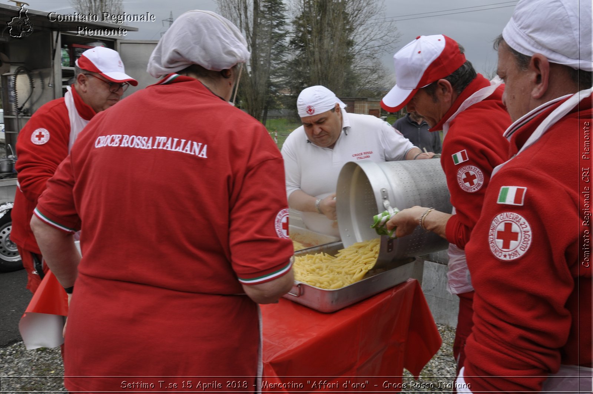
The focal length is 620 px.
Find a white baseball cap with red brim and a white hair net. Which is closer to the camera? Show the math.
White baseball cap with red brim: at (421, 68), depth ≈ 191.4 cm
White hair net: at (198, 44), depth ≈ 156.7 cm
Depths: 156.7 < 191.4
Answer: white hair net
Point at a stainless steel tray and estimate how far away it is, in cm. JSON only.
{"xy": [348, 291], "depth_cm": 200.8}
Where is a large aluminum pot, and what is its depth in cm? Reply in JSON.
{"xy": [385, 193], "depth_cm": 198.8}
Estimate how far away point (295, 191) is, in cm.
300.4
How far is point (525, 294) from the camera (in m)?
1.305
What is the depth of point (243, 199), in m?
1.492
